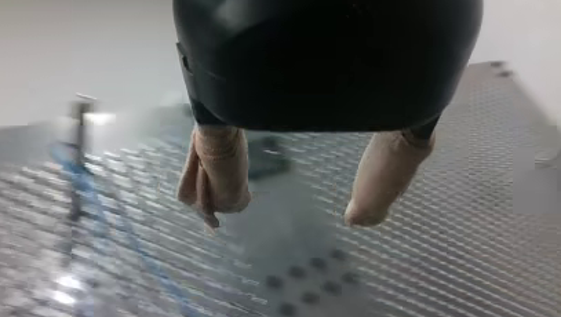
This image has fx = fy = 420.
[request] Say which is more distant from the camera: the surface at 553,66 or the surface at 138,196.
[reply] the surface at 553,66
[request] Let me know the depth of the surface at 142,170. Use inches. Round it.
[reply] 18 inches
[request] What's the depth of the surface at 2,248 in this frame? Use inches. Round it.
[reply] 14 inches
